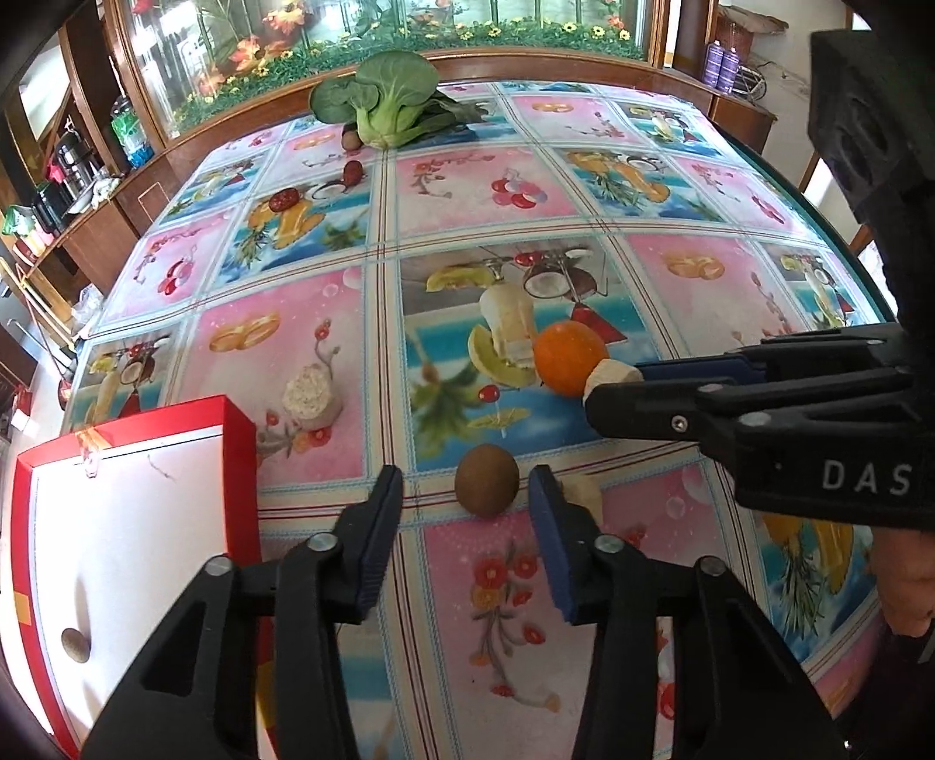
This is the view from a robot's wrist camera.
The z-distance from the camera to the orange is 0.136m.
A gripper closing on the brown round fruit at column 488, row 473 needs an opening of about 0.023m.
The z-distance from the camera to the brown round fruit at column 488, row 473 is 0.122m.
